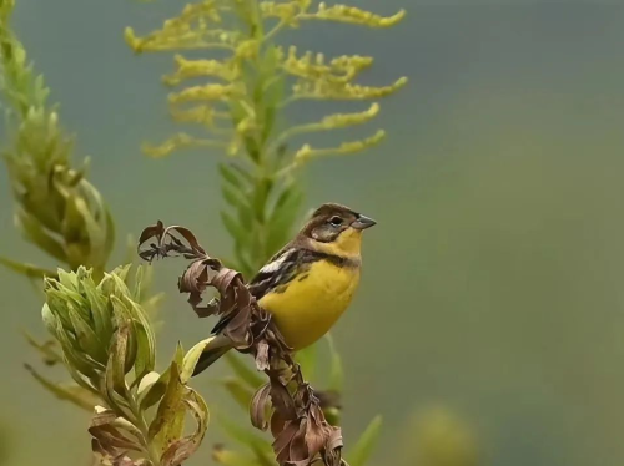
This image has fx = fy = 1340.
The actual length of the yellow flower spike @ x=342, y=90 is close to 0.075 metres.
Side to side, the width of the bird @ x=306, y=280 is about 0.054 metres.
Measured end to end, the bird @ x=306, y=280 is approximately 0.140 metres.
